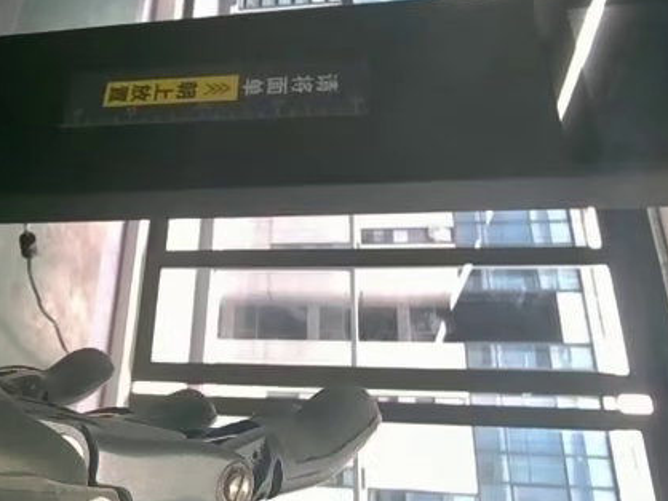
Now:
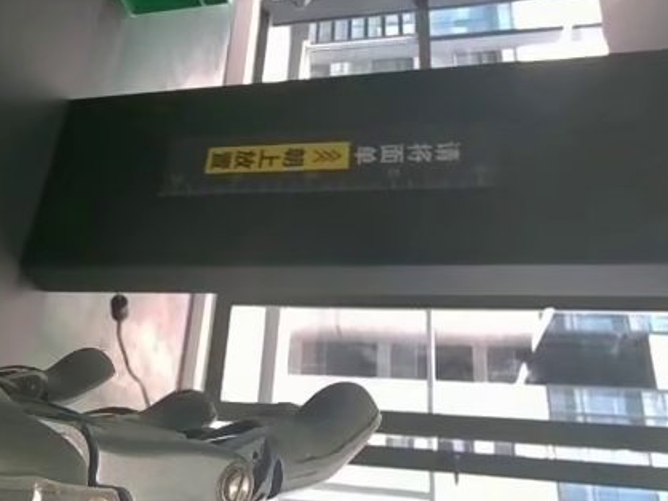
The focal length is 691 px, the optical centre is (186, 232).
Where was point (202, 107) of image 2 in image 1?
[100, 44]
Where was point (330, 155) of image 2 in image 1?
[220, 87]
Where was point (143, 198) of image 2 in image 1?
[43, 131]
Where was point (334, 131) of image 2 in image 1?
[225, 65]
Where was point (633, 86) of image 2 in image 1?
[492, 21]
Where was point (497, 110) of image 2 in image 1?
[372, 45]
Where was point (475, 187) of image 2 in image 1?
[350, 114]
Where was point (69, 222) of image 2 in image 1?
out of view
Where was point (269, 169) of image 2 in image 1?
[163, 102]
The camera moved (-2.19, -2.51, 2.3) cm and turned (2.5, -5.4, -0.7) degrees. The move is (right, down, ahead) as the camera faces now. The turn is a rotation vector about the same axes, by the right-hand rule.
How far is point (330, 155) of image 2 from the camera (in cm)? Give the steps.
In image 1: (220, 87)
Lens distortion: small
Corrected for the turn = (220, 87) rotated by (-2.5, 5.4, 0.7) degrees = (287, 118)
Disparity in x = 287 - 330 = -43 px
Pixels from centre = 287 - 186 = 101 px
Depth = (focal length · move right - pixels from centre · move ahead) / disparity = (691 · (-2.19) - 101 · 2.3) / (-43) = (-1513.29 - 232.3) / (-43) = -1745.59 / (-43) = 40.6 cm
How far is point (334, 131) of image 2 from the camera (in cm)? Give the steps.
In image 1: (225, 65)
Lens distortion: small
Corrected for the turn = (225, 65) rotated by (-2.5, 5.4, 0.7) degrees = (292, 96)
Disparity in x = 292 - 334 = -42 px
Pixels from centre = 292 - 186 = 106 px
Depth = (focal length · move right - pixels from centre · move ahead) / disparity = (691 · (-2.19) - 106 · 2.3) / (-42) = (-1513.29 - 243.8) / (-42) = -1757.09 / (-42) = 41.8 cm
